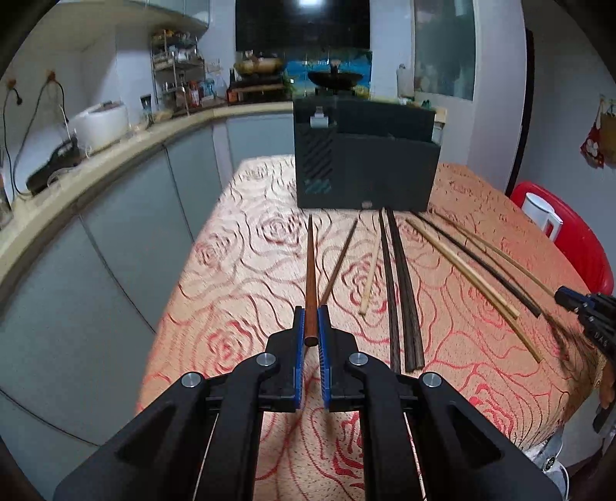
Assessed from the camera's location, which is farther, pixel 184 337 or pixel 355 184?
pixel 355 184

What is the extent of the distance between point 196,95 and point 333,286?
1.52m

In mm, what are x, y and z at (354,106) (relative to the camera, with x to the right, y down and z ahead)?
(67, -211, 283)

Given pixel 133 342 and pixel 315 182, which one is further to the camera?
pixel 133 342

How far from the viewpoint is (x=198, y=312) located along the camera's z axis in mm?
209

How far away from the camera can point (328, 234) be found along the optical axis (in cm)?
30.4

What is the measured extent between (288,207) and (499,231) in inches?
14.53

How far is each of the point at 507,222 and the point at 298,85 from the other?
1.54m

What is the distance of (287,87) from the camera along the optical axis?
4.372ft

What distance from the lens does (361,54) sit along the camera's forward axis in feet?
3.76

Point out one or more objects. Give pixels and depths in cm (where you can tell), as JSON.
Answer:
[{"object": "tabletop", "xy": [239, 293], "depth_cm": 22.9}, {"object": "dark utensil holder", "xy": [366, 166], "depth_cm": 30.4}, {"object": "reddish-brown chopstick", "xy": [310, 270]}]

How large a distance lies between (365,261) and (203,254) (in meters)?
0.20

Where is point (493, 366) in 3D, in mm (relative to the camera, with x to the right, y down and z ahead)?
(170, 101, 149)

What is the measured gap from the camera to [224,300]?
221 millimetres

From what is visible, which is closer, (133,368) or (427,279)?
(427,279)

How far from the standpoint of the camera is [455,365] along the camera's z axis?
0.16 meters

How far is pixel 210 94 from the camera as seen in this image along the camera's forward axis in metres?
1.18

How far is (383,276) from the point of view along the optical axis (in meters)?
0.24
